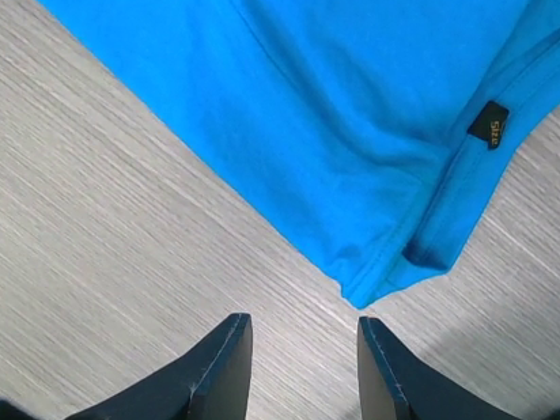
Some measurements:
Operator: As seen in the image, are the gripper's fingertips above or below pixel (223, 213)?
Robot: In the image, the gripper's fingertips are below pixel (223, 213).
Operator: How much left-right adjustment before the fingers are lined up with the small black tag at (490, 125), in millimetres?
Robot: 82 mm to the right, approximately.
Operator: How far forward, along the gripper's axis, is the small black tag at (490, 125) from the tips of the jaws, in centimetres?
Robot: About 11.8 cm along the axis.
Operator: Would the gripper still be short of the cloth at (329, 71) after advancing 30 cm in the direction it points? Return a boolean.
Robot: False
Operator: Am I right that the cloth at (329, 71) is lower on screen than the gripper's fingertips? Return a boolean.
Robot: False.
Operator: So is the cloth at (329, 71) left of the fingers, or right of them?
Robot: The answer is right.
